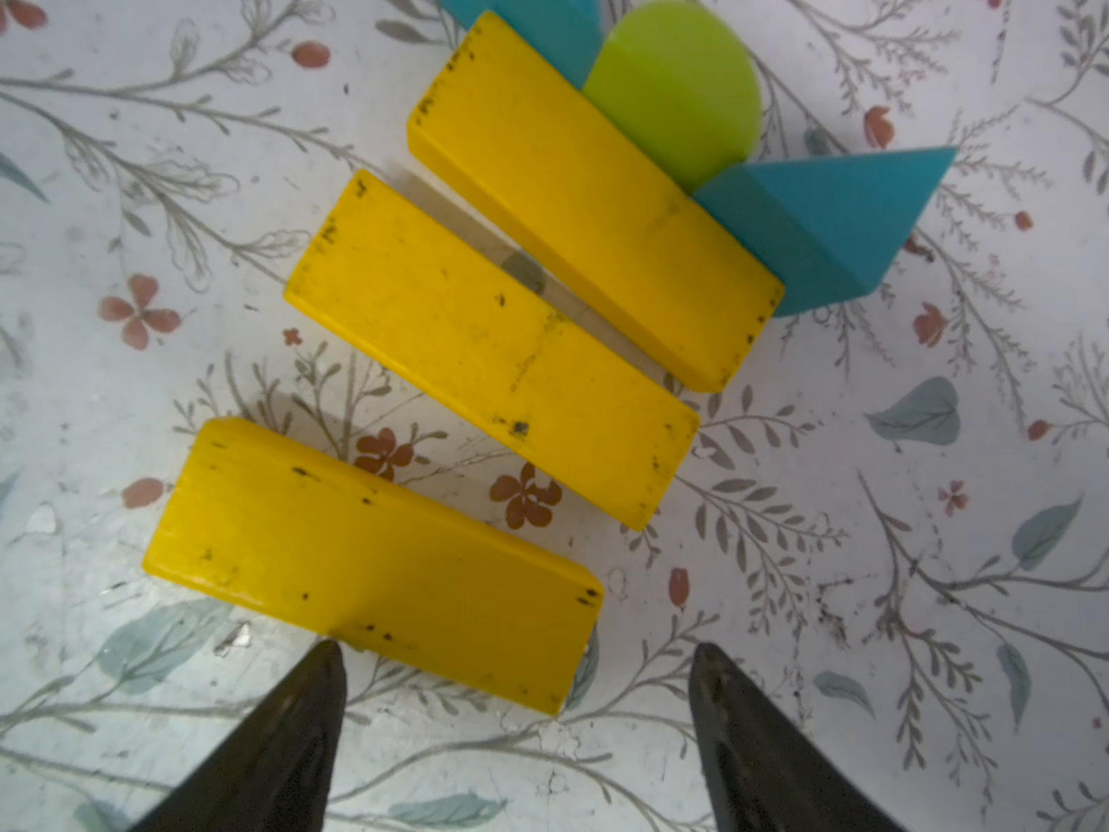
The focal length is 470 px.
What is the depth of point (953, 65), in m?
0.14
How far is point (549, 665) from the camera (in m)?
0.10
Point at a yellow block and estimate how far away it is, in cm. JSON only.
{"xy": [492, 346], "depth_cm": 9.9}
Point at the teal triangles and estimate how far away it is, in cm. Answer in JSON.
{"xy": [823, 222], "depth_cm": 9.8}
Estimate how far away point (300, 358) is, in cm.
10.6
